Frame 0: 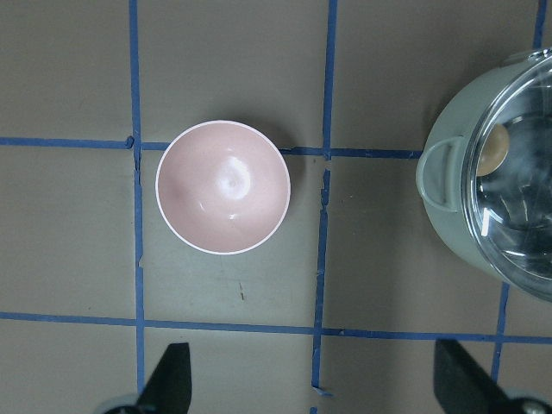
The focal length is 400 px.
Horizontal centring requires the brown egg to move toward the left.
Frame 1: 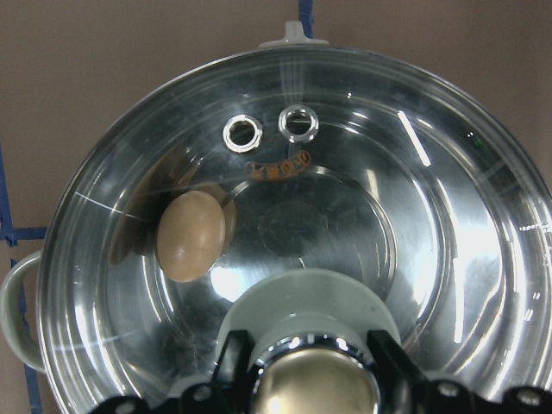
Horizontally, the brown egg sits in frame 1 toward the left.
